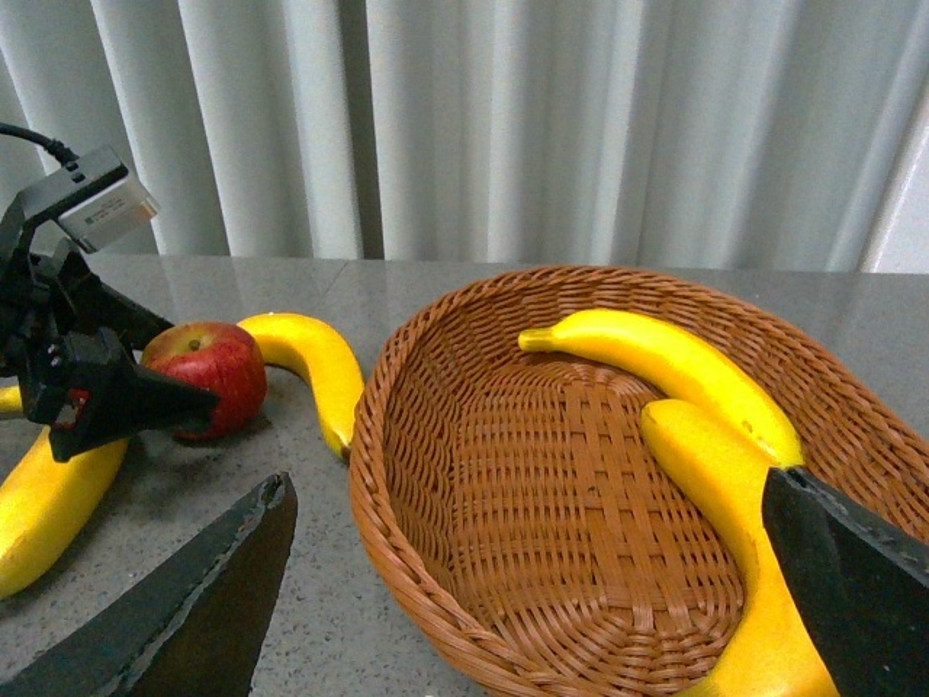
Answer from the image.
Which side edge of the frame is the apple closest to: right or left?

Left

From the camera's view, which side of the apple should I push, right or left, to slide it toward the banana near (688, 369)?

Left

If this picture were projected onto a screen, which side would the banana be on for the audience in front: left or right?

Right

